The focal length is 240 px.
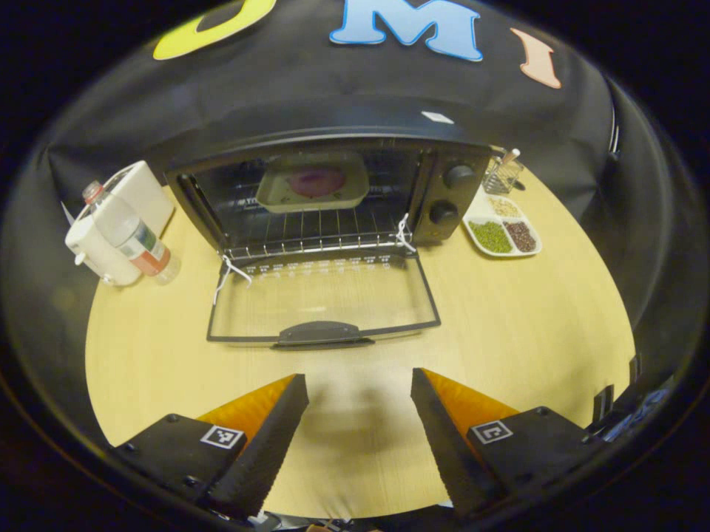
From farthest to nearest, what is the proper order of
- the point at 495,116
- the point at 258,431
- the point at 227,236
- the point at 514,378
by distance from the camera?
the point at 495,116
the point at 227,236
the point at 514,378
the point at 258,431

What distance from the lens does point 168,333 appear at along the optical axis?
0.26 m

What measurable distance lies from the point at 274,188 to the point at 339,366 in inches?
11.89

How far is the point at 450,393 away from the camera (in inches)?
4.08

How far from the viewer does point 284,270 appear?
325mm

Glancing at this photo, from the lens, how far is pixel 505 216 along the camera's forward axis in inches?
14.74

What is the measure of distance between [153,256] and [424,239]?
416mm

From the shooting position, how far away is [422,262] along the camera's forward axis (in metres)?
0.33

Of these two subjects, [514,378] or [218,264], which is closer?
[514,378]

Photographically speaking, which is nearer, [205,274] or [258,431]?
[258,431]

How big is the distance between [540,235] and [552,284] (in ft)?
0.44

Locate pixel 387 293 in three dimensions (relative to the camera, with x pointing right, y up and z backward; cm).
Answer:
(4.3, -4.1, -30.3)

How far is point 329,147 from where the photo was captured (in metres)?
0.19

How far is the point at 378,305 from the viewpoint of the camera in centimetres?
29.2

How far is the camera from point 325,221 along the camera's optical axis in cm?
33.4

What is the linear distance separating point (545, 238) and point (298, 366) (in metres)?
0.51

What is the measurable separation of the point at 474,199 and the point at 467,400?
0.42 metres

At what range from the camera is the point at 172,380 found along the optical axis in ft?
0.71

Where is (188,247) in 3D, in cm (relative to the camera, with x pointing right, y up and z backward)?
(-30.9, 4.2, -36.3)

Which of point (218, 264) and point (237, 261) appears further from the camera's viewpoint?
point (218, 264)

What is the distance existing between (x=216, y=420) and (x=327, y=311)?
21.8 cm

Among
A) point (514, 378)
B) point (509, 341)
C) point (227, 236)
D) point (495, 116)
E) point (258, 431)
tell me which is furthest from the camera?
point (495, 116)

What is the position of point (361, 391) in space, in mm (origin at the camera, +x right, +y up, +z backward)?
(8, -158, -227)
